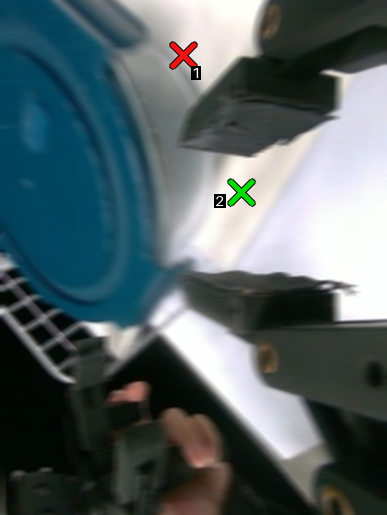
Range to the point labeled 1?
0.365 m
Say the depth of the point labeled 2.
0.391 m
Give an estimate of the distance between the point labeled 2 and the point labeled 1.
0.158 m
